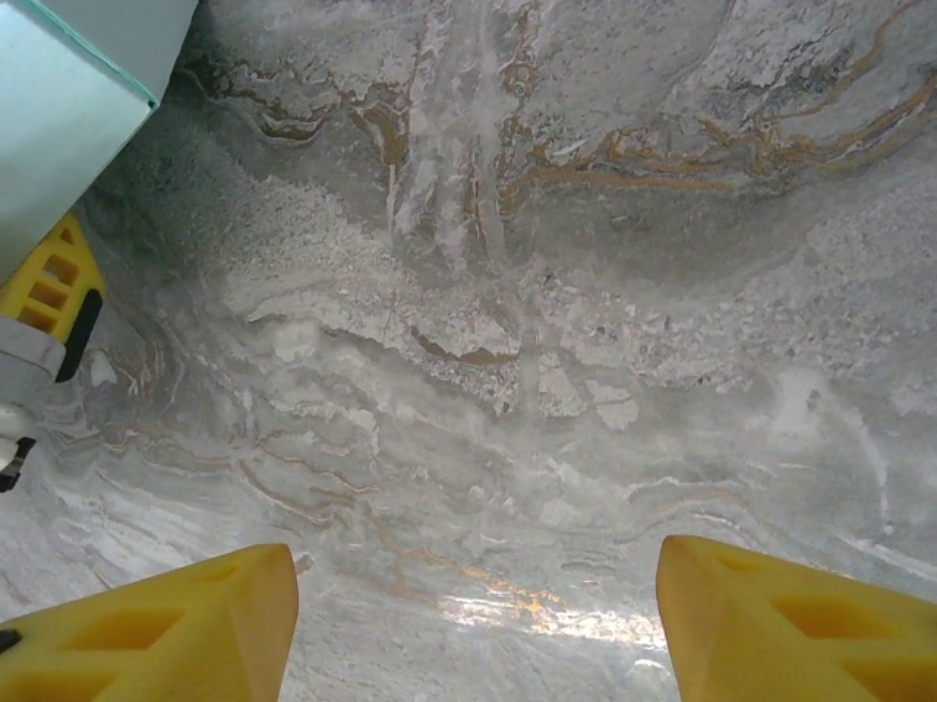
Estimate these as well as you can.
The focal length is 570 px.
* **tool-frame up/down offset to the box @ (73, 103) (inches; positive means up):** 3
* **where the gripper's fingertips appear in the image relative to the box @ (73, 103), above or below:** below
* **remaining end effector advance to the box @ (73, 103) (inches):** 4
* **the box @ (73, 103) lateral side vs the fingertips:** left
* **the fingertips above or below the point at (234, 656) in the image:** above
